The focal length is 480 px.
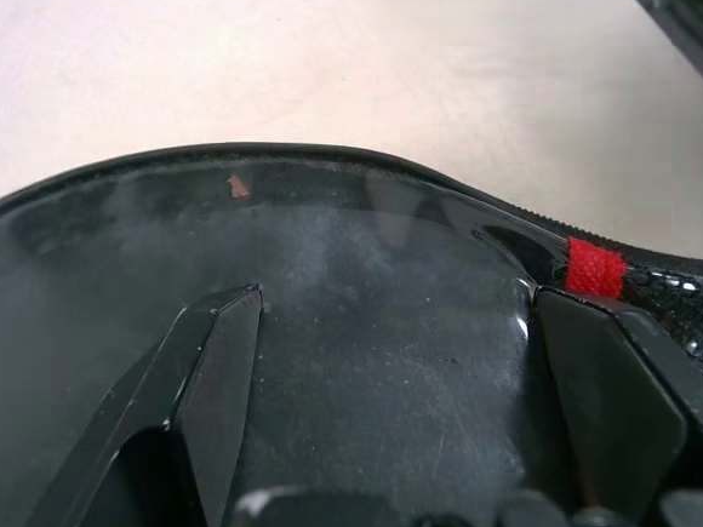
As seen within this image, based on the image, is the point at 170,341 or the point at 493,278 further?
the point at 493,278

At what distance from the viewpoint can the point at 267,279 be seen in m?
0.112

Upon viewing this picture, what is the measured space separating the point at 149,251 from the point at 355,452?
0.224 ft

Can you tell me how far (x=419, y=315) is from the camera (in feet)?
0.342

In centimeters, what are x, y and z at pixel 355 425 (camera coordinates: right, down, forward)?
(0.1, 3.1, 9.3)

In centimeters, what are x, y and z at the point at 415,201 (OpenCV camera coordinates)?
(1.6, -1.5, 11.8)

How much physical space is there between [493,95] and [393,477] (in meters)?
0.132

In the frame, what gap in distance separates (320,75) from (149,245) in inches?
3.80

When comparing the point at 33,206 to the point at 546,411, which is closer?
the point at 546,411

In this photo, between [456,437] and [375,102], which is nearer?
[456,437]

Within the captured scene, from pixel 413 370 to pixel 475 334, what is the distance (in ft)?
0.050

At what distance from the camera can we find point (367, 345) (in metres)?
0.102

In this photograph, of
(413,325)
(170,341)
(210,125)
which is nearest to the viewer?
(170,341)

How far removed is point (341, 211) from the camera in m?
0.119

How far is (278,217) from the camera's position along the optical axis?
120 mm

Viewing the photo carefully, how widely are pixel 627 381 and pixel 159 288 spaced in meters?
0.097

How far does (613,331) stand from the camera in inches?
2.80

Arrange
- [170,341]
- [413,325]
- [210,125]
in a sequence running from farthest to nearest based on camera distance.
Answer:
[210,125] → [413,325] → [170,341]

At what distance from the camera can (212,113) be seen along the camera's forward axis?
17.0 centimetres

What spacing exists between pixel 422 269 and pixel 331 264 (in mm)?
21

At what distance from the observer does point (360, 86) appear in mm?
173

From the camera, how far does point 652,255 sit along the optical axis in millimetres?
100

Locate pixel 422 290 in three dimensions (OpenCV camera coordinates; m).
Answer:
(0.016, 0.006, 0.107)
